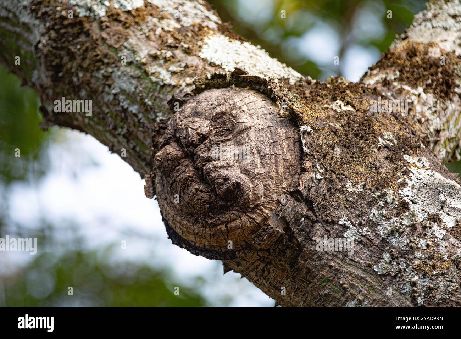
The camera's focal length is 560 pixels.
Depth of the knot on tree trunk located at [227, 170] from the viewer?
39.5 centimeters

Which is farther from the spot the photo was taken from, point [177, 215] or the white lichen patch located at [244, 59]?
the white lichen patch located at [244, 59]

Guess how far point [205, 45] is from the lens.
49.3 centimeters

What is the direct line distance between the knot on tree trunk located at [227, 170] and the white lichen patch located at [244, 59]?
13.1 centimeters

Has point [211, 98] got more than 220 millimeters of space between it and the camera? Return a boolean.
true

